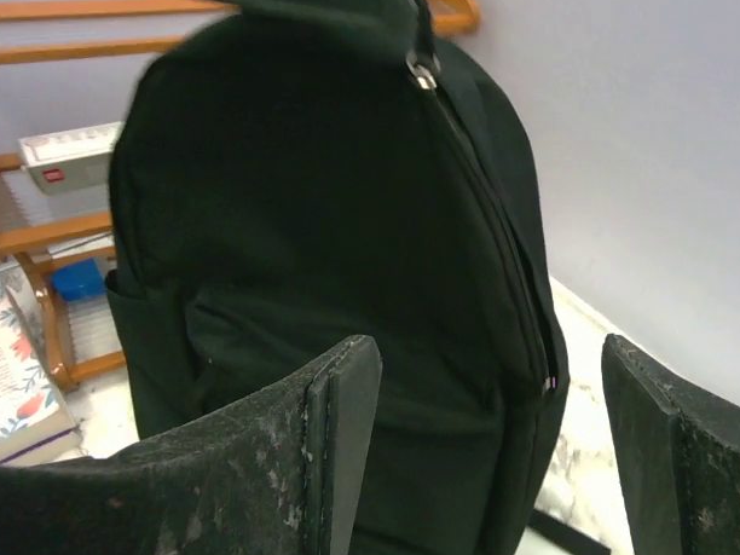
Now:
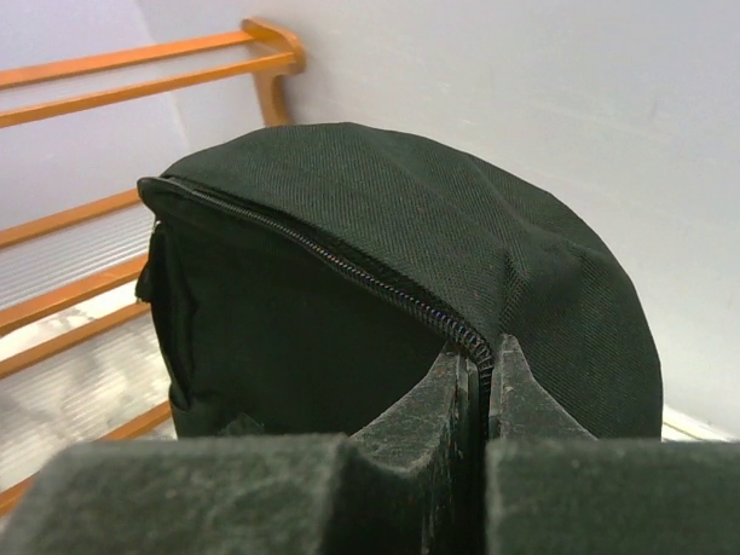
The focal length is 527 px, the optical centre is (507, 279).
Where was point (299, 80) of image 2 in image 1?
[465, 40]
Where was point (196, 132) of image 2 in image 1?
hidden
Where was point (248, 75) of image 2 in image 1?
hidden
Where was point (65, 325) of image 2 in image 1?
hidden
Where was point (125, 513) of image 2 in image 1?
on the gripper
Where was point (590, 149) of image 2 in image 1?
[720, 159]
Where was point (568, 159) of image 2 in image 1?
[697, 163]
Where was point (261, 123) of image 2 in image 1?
hidden
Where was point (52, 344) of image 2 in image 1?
hidden
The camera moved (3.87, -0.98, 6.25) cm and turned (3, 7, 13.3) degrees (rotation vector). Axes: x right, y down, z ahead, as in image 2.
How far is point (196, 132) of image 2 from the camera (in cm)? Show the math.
In image 1: hidden, so can't triangulate
Depth by eye ≈ 73.6 cm
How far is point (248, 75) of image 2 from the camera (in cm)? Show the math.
In image 1: hidden, so can't triangulate
Depth by eye ≈ 60.5 cm
